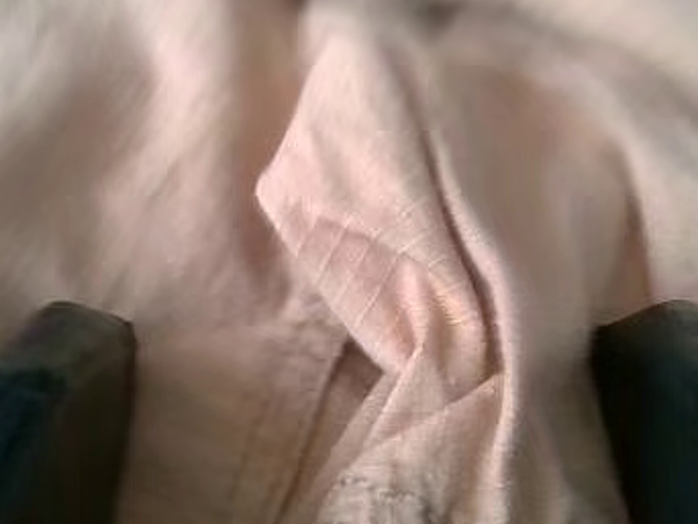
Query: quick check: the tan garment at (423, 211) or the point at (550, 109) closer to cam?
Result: The tan garment at (423, 211)
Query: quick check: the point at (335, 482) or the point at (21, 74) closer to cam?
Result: The point at (335, 482)
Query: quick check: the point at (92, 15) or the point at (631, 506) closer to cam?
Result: The point at (631, 506)
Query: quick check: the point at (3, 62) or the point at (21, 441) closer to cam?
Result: The point at (21, 441)
